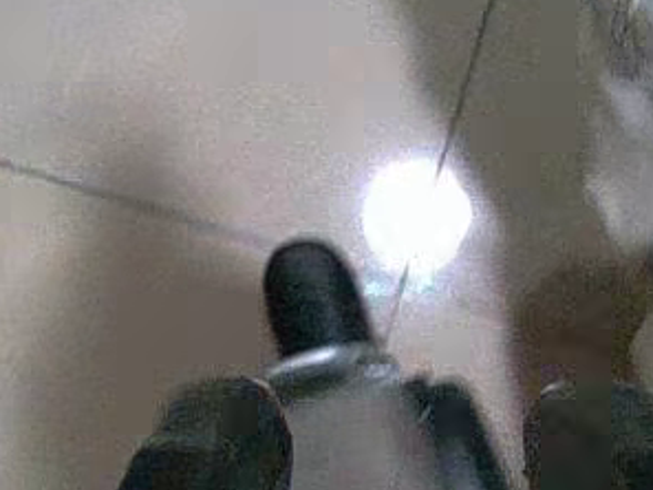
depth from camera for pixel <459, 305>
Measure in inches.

Approximately 25.3 in.

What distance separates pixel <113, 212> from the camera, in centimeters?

Around 63.6 cm.

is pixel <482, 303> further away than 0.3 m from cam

yes

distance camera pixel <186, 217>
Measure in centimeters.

About 64.0 cm.

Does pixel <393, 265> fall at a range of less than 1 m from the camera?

yes

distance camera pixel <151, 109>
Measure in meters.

Depth: 0.628 m.

